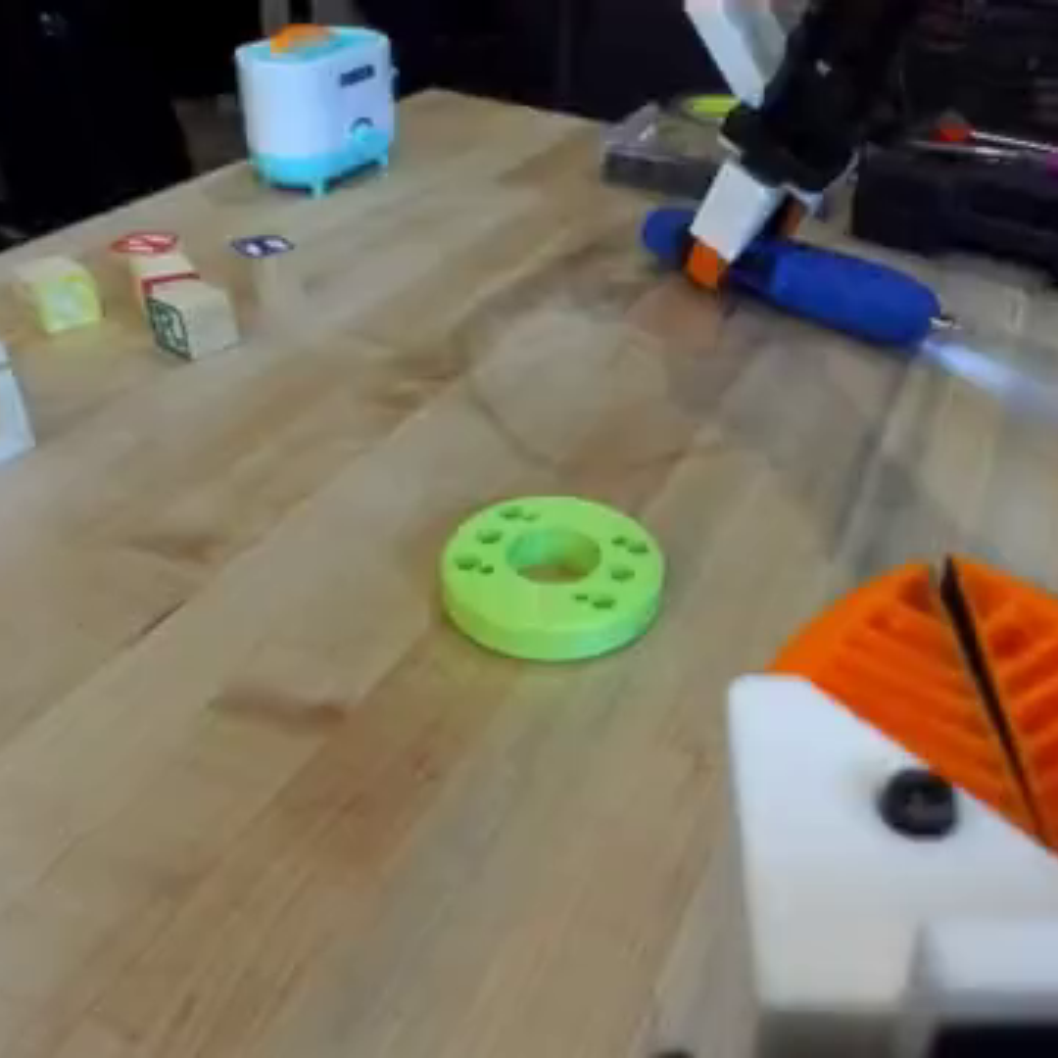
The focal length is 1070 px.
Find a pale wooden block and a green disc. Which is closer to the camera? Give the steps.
Pale wooden block: at (186, 307), depth ≈ 55.2 cm
Green disc: at (553, 568), depth ≈ 44.8 cm
Depths: 44.8 < 55.2
Answer: green disc
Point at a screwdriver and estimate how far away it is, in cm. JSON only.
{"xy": [833, 289], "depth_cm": 65.5}
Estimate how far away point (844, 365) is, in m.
0.638
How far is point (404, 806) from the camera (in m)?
0.346
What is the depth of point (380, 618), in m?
0.417
